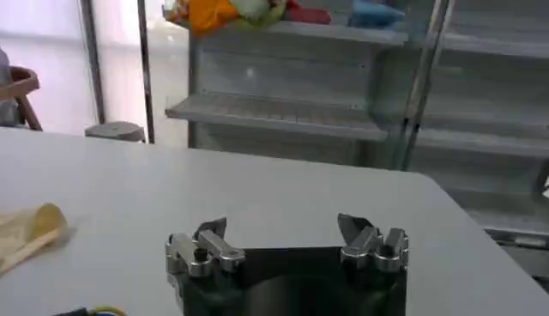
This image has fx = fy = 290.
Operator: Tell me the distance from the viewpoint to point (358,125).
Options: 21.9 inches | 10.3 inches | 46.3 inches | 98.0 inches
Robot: 46.3 inches
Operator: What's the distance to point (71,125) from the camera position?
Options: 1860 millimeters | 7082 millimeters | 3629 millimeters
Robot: 1860 millimeters
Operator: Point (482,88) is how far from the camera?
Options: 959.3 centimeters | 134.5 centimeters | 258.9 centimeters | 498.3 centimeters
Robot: 134.5 centimeters
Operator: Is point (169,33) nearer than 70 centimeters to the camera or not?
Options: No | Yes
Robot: No
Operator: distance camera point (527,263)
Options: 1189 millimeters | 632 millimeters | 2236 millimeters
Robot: 1189 millimeters
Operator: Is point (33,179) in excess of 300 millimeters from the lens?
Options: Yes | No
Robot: Yes
